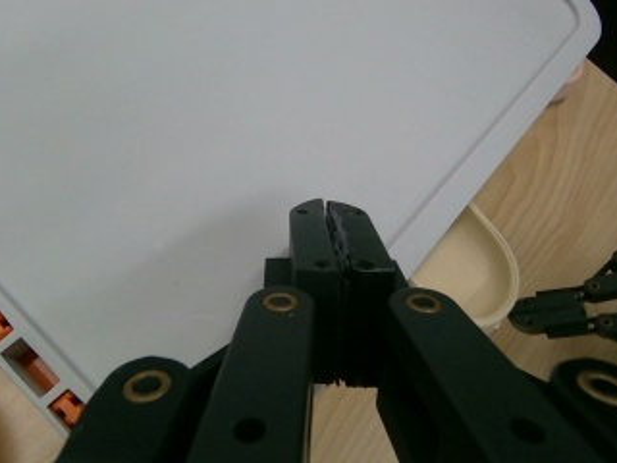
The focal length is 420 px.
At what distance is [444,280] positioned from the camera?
0.871 ft

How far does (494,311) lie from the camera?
25.7 cm

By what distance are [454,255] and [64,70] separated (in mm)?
231

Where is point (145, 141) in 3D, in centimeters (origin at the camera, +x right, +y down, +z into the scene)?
(-4.9, -2.7, 12.1)

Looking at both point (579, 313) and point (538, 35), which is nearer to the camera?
point (538, 35)

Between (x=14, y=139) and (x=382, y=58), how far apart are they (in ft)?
0.41

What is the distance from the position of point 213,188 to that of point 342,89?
0.195 ft

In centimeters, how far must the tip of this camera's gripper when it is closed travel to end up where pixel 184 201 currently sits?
4.3

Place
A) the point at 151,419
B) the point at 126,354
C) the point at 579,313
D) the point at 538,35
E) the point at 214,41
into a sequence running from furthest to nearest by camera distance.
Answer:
the point at 579,313 > the point at 538,35 > the point at 214,41 > the point at 126,354 > the point at 151,419

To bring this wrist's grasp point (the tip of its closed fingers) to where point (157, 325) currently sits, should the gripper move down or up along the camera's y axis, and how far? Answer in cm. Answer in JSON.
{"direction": "down", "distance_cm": 1.8}

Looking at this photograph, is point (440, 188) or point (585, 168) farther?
point (585, 168)

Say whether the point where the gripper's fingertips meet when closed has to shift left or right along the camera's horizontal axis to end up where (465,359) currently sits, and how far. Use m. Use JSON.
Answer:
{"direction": "right", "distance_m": 0.019}

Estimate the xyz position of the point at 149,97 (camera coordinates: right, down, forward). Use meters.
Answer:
(-0.049, -0.041, 0.125)

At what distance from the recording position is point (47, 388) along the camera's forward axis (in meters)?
0.10

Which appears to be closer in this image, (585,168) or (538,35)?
(538,35)

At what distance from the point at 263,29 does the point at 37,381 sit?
12.7cm

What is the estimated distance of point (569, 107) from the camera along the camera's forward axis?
0.43 metres

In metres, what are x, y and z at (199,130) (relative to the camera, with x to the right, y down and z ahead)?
(-0.034, -0.031, 0.128)

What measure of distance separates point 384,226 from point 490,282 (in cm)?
16.1

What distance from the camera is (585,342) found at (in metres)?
0.33

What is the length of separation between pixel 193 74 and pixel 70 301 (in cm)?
7.8

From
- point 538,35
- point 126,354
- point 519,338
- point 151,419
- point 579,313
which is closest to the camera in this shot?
point 151,419

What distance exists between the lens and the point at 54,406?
0.09 metres

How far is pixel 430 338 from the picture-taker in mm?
64

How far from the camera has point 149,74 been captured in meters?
0.13

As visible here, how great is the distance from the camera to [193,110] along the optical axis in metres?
0.13

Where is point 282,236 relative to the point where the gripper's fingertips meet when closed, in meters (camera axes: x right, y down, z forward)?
(-0.011, -0.005, 0.012)
